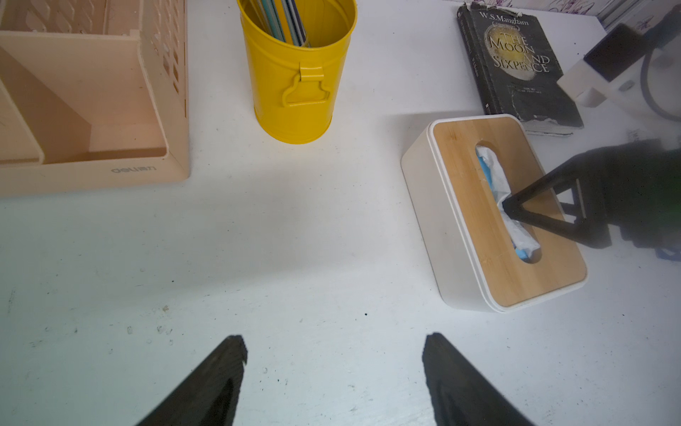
The side of the gripper that the yellow pencil cup is on is the left.
The side of the gripper that the tissue paper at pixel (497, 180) is on is the right.
The side of the gripper that the peach desk organizer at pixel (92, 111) is on is the left.
The side of the gripper that the white tissue box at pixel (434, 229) is on is the right.
The remaining forward travel before the fingers are even with the peach desk organizer is 16.2 cm.
The camera is separated from the tissue paper by 23.5 cm.
